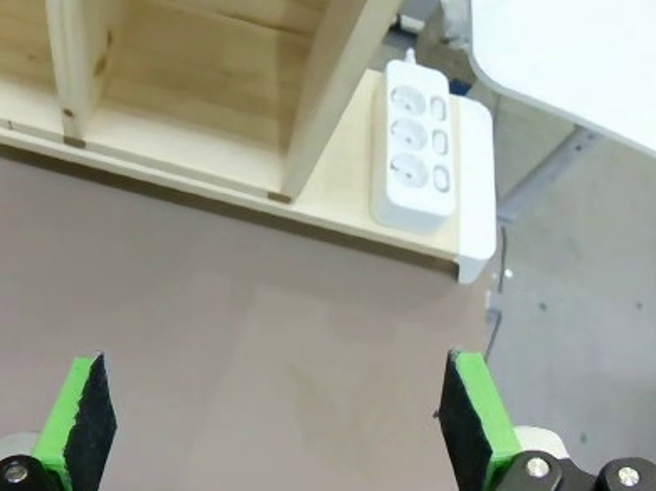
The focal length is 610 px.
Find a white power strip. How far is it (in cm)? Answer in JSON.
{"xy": [412, 138], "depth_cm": 56.3}
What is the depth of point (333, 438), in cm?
51.0
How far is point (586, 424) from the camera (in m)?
1.510
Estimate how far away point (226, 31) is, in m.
0.603
